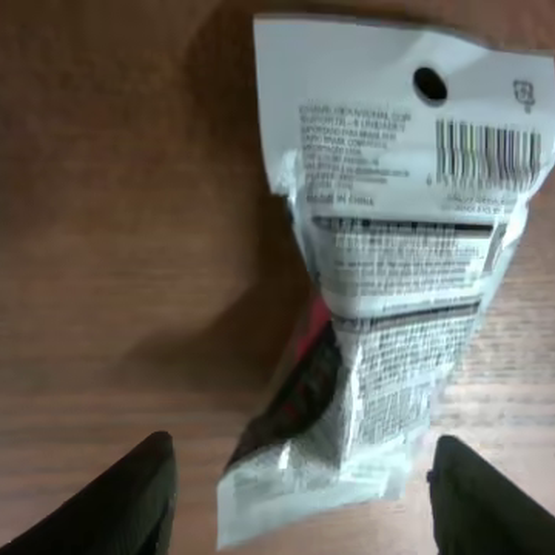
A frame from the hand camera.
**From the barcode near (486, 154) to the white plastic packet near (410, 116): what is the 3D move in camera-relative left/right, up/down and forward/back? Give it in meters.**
Left by 0.017 m, then up by 0.007 m, then back by 0.003 m

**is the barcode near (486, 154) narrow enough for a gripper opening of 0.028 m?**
Yes

